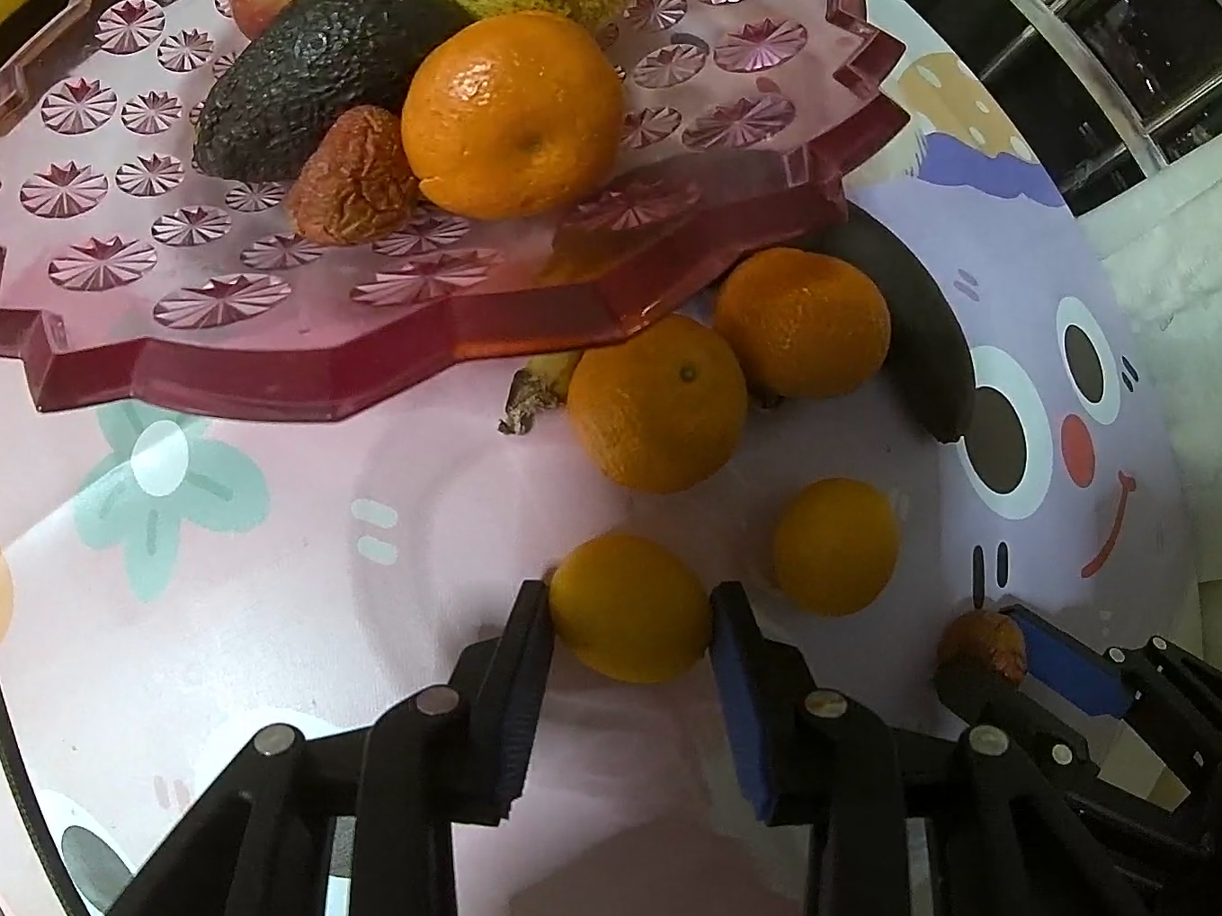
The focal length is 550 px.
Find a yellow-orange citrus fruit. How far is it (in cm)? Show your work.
Position in the image: (653, 404)
Edge pixels: (583, 443), (742, 373)
Apparent span = √((742 − 583)² + (443 − 373)²) = 174 px
Real span ≈ 3.8 cm
Distance = focal length × real span ÷ apparent span = 550 × 3.8 ÷ 174 = 12.0 cm
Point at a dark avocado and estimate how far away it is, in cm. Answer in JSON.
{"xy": [353, 38], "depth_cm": 9.0}
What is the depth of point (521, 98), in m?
0.084
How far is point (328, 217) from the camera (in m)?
0.096
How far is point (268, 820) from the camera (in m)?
0.049
